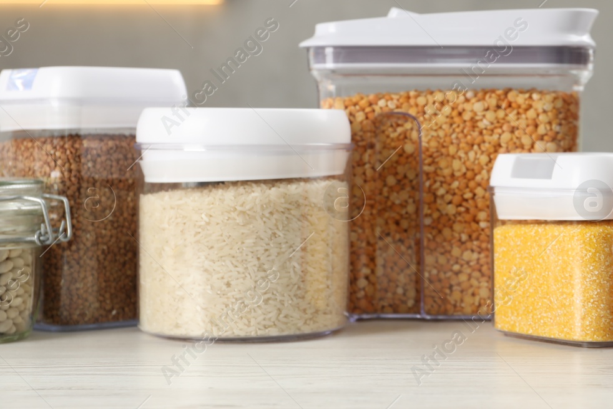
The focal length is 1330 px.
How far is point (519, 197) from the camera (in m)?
0.701
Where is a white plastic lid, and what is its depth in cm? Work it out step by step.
Pixel: (462, 29)
Endpoints: (299, 44), (593, 22)
Size in the image = √((593 - 299)² + (44 - 22)²) = 295 px
Physical size ≈ 17.1 cm
Distance from the camera = focal length · physical size / size in the image = 1330 · 17.1 / 295 = 77.1 cm
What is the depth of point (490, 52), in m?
0.770
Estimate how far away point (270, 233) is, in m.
0.695
